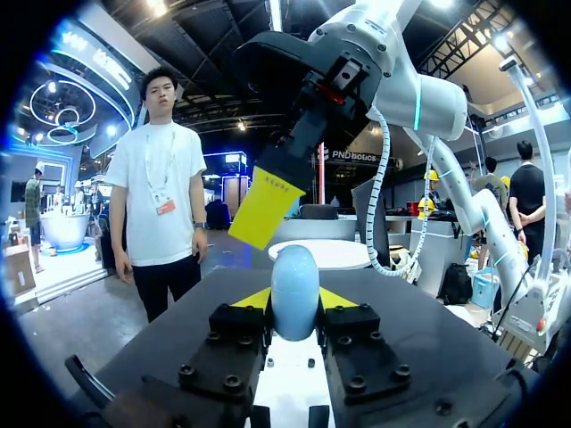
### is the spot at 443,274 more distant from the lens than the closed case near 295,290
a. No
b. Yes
b

